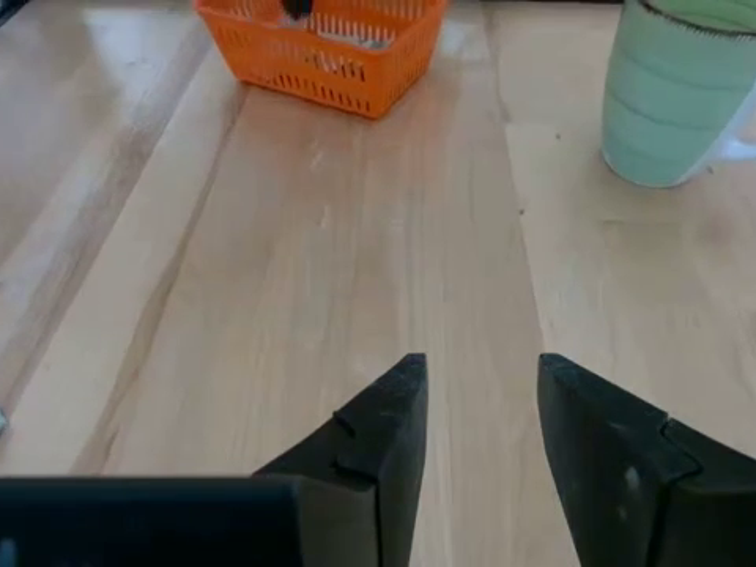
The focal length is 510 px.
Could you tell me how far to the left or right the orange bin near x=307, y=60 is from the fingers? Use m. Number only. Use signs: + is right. -0.092
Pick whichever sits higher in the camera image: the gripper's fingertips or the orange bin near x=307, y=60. the orange bin near x=307, y=60
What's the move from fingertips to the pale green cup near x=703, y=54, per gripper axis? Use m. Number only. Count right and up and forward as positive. (+0.120, +0.075, +0.171)
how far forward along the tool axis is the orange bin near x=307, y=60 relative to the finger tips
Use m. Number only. 0.271
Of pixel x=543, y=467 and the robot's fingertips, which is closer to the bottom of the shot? pixel x=543, y=467
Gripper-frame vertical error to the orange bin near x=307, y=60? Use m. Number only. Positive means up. +0.077
